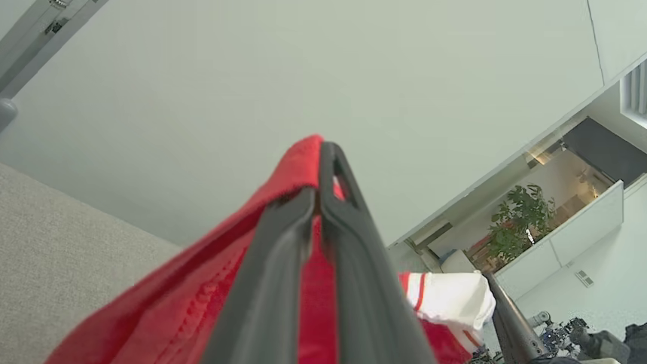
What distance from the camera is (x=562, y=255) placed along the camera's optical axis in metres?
3.383

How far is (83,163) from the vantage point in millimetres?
635

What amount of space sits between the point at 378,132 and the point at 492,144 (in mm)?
353

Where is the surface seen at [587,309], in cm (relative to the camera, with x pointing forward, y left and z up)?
(315.4, -212.1, -102.0)

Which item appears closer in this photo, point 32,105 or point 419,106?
point 32,105

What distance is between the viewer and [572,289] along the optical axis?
3277 millimetres

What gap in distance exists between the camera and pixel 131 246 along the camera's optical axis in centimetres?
39.9

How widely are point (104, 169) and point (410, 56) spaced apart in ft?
2.052

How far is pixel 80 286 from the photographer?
12.31 inches

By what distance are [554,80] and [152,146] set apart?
36.56 inches

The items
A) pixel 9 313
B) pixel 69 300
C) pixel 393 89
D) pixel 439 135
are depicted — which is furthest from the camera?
pixel 439 135

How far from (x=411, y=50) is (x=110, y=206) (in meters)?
0.671

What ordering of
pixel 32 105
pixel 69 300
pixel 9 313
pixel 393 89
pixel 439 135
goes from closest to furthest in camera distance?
pixel 9 313 → pixel 69 300 → pixel 32 105 → pixel 393 89 → pixel 439 135

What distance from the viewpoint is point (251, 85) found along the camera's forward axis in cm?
65.3

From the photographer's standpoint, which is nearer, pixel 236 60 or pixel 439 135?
pixel 236 60

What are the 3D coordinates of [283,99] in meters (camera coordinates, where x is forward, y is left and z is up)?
(0.694, 0.076, 0.158)

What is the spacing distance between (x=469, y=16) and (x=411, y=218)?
56.1cm

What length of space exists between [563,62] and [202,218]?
0.912m

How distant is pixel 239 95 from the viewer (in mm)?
657

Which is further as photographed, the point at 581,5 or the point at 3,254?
the point at 581,5

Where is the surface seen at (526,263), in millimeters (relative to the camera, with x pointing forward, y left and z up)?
(3288, -1711, -680)

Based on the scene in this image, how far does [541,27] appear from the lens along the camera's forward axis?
2.553 feet

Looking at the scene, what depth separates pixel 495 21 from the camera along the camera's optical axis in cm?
73.3
